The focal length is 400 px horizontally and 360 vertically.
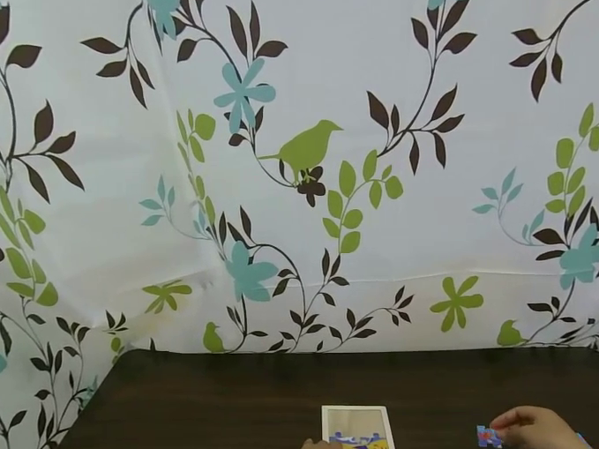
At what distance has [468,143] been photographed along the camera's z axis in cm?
59.2

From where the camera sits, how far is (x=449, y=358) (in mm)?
838

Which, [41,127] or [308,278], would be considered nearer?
[41,127]

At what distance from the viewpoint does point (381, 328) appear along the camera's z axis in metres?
0.73

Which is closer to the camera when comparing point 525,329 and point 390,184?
point 390,184

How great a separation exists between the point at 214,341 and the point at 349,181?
435mm

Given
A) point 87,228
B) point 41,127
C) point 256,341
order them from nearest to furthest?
point 41,127, point 87,228, point 256,341

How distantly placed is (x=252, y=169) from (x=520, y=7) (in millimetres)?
395

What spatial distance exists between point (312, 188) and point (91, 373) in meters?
0.54

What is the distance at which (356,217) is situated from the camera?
61.8 cm

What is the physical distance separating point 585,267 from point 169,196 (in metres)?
0.71

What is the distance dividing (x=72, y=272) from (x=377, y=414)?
0.54 metres

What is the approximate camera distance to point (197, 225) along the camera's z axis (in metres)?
0.68

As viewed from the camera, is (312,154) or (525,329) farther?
(525,329)

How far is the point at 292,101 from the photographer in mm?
542

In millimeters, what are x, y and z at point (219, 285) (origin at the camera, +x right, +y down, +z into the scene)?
(-146, 125, 734)

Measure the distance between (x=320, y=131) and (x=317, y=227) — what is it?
0.15m

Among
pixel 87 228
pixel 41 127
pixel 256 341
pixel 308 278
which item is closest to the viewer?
pixel 41 127

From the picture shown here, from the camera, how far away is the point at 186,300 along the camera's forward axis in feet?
2.51

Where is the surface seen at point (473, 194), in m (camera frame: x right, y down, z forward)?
(0.266, -0.049, 0.622)

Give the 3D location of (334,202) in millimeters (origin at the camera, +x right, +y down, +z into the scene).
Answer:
(52, -36, 606)

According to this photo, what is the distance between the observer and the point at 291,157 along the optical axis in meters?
0.57

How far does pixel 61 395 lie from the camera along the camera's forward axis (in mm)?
605
